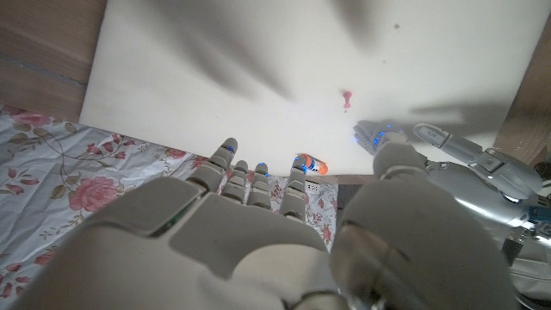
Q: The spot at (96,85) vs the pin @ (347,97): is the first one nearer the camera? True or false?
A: False
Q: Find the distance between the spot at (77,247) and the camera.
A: Depth: 49 millimetres.
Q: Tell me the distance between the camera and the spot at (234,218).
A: 66 millimetres.
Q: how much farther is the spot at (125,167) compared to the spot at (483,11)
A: Approximately 395 millimetres.
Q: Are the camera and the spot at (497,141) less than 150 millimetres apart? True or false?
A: False
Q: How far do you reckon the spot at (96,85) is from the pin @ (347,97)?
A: It's about 302 millimetres.
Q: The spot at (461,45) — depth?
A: 135 millimetres.
